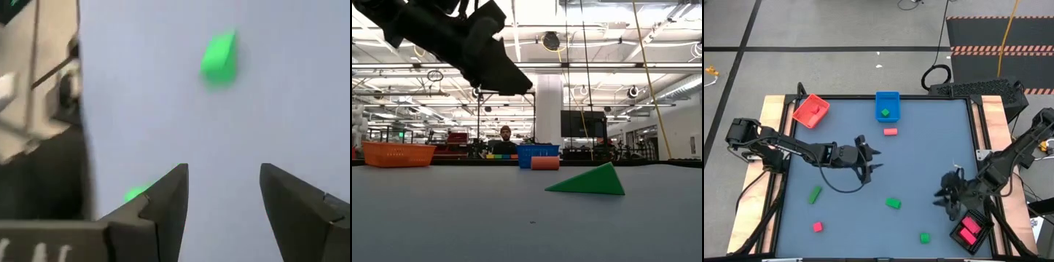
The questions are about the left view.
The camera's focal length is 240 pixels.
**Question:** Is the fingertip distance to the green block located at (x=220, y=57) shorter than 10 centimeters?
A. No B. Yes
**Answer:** A.

